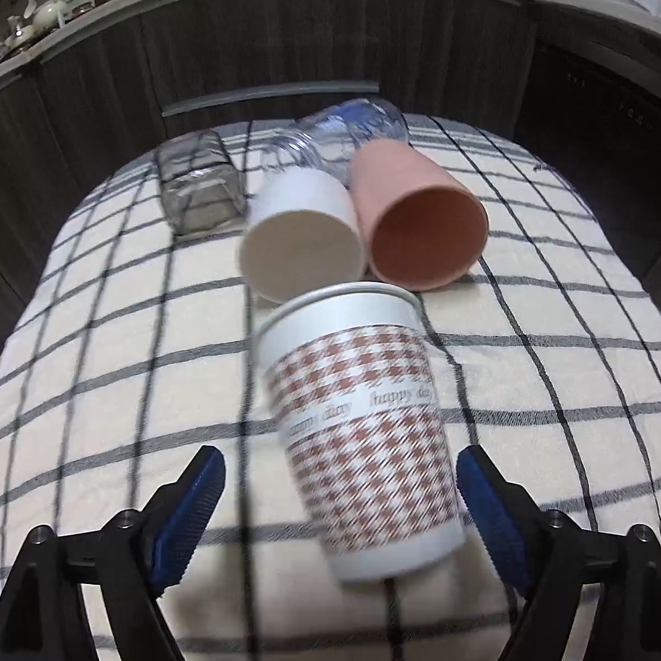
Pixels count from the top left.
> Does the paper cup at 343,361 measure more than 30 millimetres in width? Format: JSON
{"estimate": true}
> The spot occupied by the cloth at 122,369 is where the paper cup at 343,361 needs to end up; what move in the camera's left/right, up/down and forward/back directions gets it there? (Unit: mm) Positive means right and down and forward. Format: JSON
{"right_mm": -133, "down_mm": 5, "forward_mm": 74}
